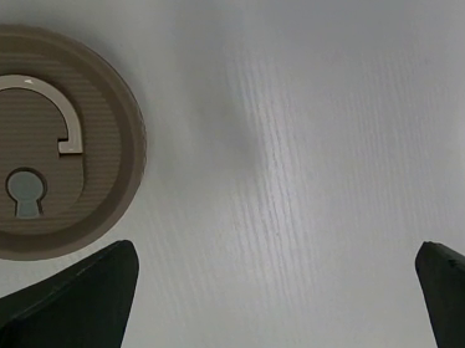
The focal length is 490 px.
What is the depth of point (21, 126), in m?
0.231
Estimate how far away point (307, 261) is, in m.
0.300
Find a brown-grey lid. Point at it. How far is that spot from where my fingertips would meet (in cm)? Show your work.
Where the fingertips would meet: pixel (280, 256), depth: about 14.9 cm
Brown-grey lid: pixel (6, 113), depth: about 22.8 cm
Ahead = object depth - fingertip depth = 22.8 - 14.9 = 7.9 cm
Right of the fingertips: about -13.1 cm
Down from the fingertips: about -5.7 cm
Straight-line distance = sqrt(ahead^2 + right^2 + down^2) = sqrt(7.9^2 + (-13.1)^2 + (-5.7)^2) = 16.3 cm
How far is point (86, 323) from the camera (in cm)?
11.1
